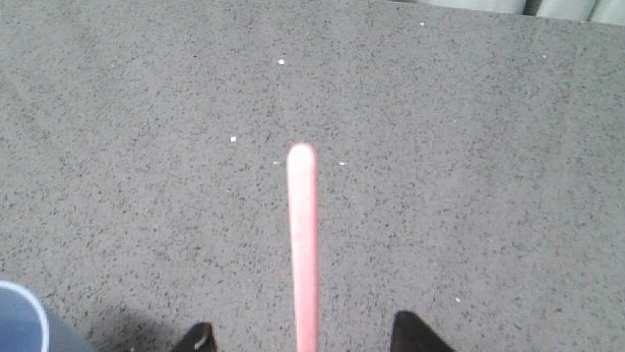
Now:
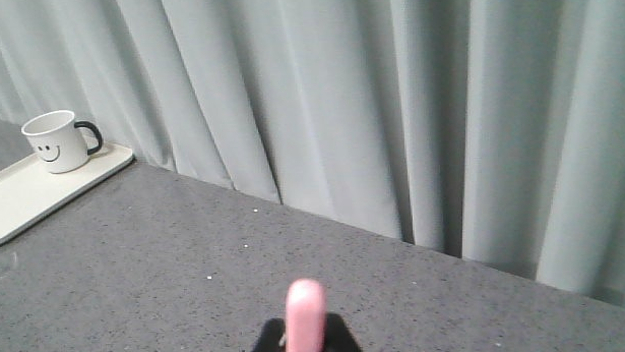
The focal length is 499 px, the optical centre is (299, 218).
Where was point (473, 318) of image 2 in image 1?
[257, 45]
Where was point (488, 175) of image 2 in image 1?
out of view
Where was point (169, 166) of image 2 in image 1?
out of view
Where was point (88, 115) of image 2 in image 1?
out of view
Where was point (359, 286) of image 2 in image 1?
[133, 36]
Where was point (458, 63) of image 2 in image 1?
out of view
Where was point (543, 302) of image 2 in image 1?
[329, 15]
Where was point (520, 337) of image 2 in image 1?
[304, 53]
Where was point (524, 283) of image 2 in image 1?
out of view
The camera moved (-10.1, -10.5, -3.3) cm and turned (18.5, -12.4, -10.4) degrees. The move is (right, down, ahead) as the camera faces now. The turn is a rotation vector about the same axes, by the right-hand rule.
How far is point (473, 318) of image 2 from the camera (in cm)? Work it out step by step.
Match in image 1: (257, 45)
Lens distortion: small
Corrected for the turn = (257, 45) rotated by (-18.5, 12.4, 10.4) degrees = (381, 217)
Parallax in y = 217 - 318 = -101 px
Pixels from centre = 217 - 218 = -1 px
Depth = (focal length * move down - pixels from centre * move ahead) / parallax = (499 * (-10.5) - (-1) * (-3.3)) / (-101) = (-5239.5 - 3.3) / (-101) = -5242.8 / (-101) = 51.9 cm
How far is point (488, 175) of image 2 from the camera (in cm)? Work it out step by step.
Match in image 1: out of view, so can't triangulate
Estimated depth ~ 53.2 cm
